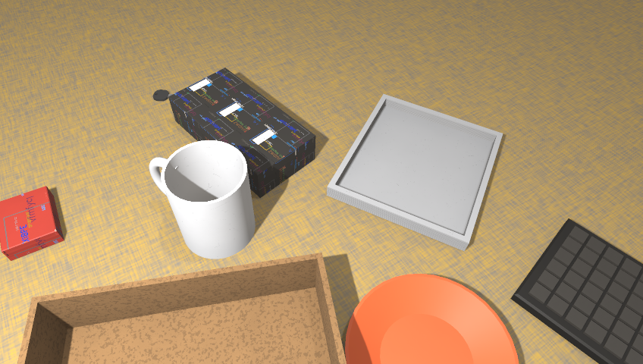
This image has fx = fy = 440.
How far from the tray at pixel (x=418, y=170) is the key at pixel (x=161, y=95)? A rough figure will do.
=> About 372 mm.
How far from the box at pixel (x=245, y=127) is the point at (x=40, y=331)? A rough figure will do.
=> About 288 mm.
How far from the point at (x=9, y=248) is the mug at pixel (x=207, y=182)? A rough figure will do.
=> About 205 mm.
How far from the point at (x=439, y=55) is the point at (x=375, y=183)? A rough figure will do.
=> About 296 mm.
